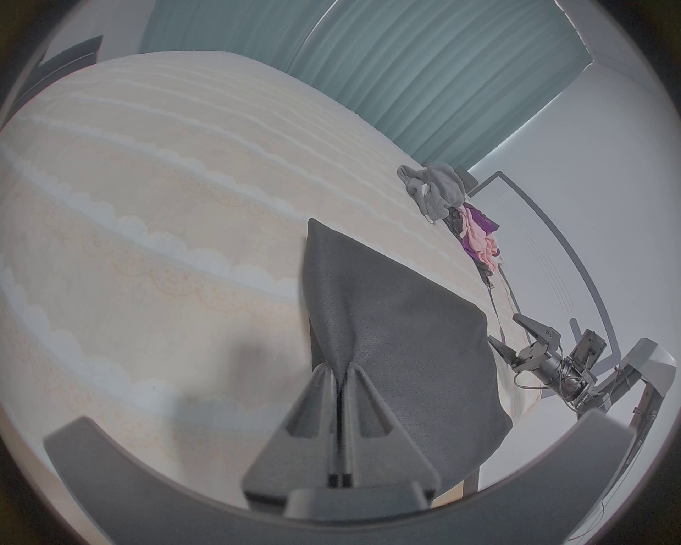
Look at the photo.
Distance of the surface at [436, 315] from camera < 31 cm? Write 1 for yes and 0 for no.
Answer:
1
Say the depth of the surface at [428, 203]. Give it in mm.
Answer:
About 385 mm from the camera.
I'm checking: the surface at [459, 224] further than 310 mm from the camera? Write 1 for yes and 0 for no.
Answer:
1
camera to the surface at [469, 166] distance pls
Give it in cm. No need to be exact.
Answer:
133 cm, roughly.
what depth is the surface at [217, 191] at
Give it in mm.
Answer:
The depth is 119 mm.
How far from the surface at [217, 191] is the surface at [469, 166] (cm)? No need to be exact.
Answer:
Roughly 200 cm.
